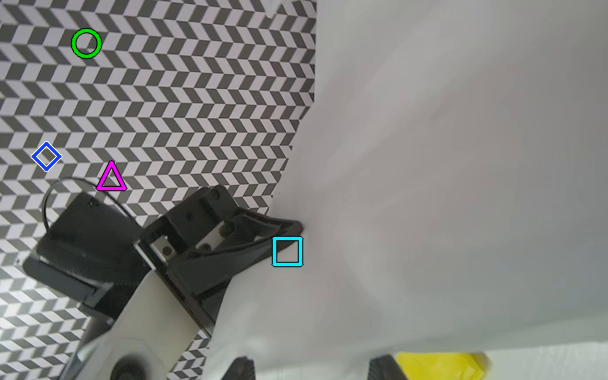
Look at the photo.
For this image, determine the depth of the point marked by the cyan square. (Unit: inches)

6.5

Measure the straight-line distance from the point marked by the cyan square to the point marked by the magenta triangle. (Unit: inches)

20.4

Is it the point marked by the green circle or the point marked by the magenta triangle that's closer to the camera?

point marked by the green circle

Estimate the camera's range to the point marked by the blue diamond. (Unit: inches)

19.0

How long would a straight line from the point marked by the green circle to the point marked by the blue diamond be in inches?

7.8

